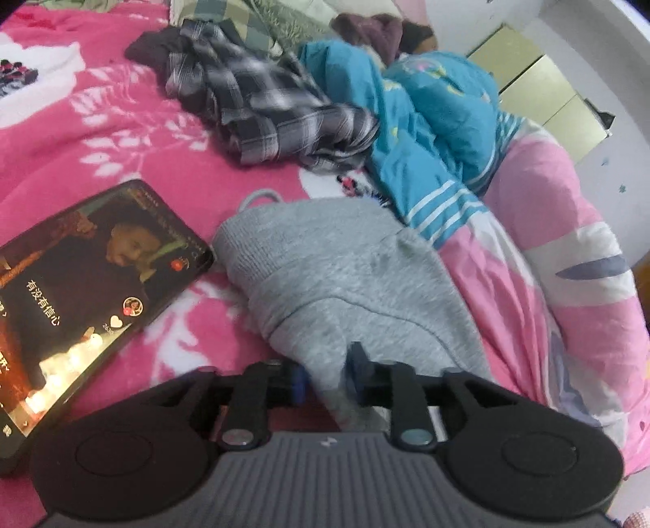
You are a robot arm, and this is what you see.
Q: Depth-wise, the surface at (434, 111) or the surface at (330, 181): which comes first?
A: The surface at (330, 181) is in front.
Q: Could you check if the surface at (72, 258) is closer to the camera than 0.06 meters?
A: No
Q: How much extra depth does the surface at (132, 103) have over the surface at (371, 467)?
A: Around 0.131 meters, I think.
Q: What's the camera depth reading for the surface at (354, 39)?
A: It's roughly 0.689 meters from the lens.
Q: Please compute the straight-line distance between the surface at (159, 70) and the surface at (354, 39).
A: Roughly 0.720 meters.
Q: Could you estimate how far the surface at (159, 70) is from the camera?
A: It's about 0.225 meters away.
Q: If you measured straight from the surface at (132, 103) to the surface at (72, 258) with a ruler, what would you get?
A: 0.168 meters or so.
